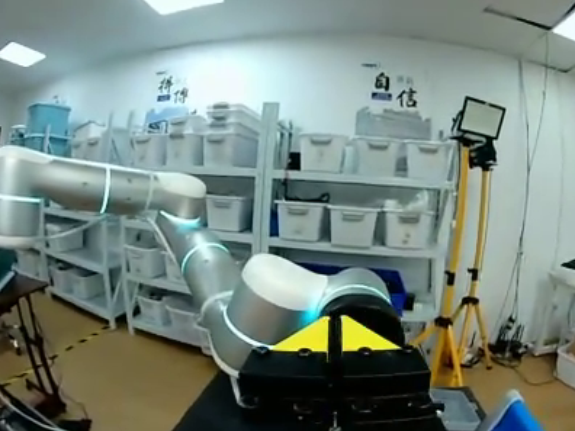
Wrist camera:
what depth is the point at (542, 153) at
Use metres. 1.90m
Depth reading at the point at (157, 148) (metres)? 2.08m
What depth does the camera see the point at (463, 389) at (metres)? 0.60m
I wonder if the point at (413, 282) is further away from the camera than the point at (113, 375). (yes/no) Yes
